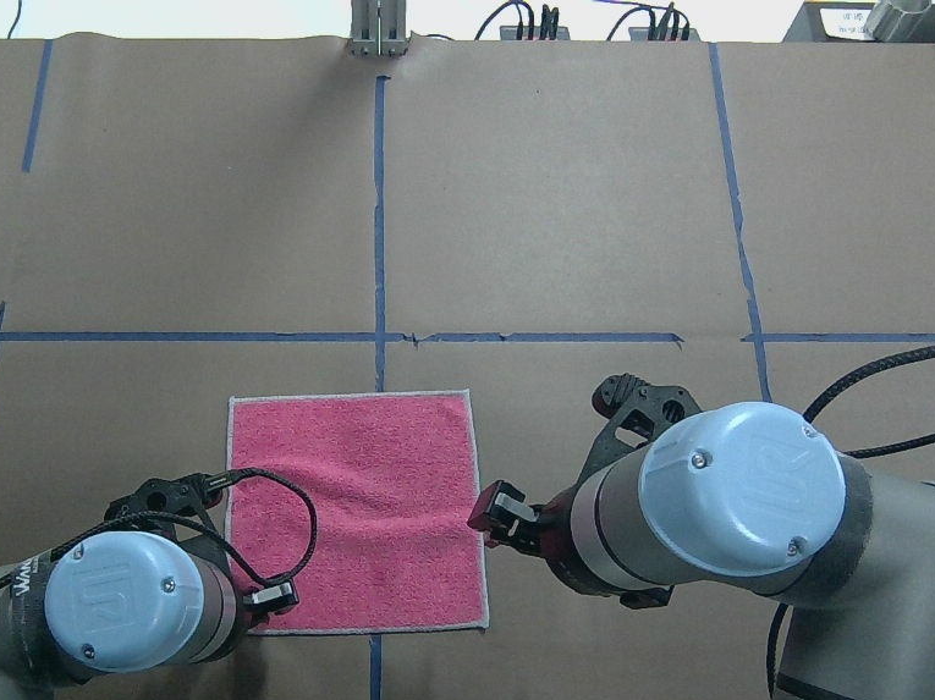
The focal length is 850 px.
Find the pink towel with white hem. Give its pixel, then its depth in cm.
(359, 501), 82.9 cm
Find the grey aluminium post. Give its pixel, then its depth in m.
(378, 27), 0.989 m
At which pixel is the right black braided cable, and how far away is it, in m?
(872, 370), 0.917 m
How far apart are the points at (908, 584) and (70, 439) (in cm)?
73.2
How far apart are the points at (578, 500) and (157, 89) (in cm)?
79.0
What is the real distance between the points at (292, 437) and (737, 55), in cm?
71.7
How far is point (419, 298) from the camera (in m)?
0.915
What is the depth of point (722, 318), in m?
0.905
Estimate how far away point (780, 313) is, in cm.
91.0
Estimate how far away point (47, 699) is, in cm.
50.1
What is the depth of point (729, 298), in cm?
92.1
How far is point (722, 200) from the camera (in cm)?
96.9
